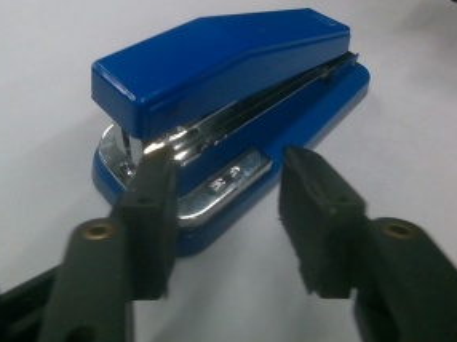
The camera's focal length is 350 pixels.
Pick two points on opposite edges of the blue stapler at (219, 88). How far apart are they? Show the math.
Real size ~ 11.0 cm
Endpoints: (106, 198), (302, 9)
Size in pixels = sqrt((302 - 106)**2 + (198 - 9)**2) = 272 px
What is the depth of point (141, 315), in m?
0.106
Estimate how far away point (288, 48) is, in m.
0.117
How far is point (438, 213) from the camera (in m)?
0.132
